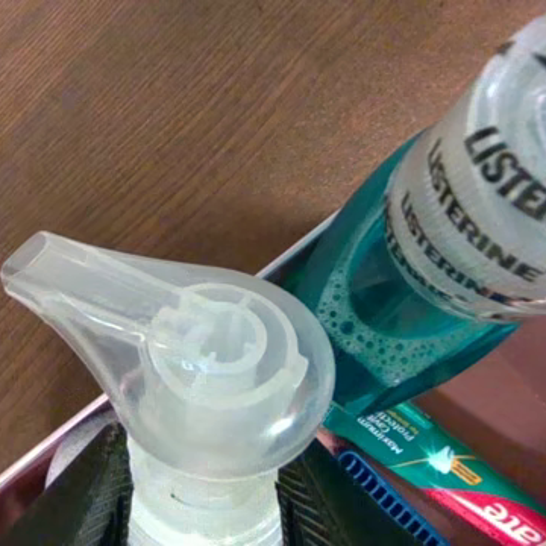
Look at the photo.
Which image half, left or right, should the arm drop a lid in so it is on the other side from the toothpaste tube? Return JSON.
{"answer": "left"}
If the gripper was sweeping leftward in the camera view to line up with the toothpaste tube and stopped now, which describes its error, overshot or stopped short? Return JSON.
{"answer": "overshot"}
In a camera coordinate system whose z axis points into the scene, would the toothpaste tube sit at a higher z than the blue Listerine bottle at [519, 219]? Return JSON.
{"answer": "yes"}
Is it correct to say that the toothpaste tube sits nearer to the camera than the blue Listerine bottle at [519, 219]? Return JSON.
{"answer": "no"}
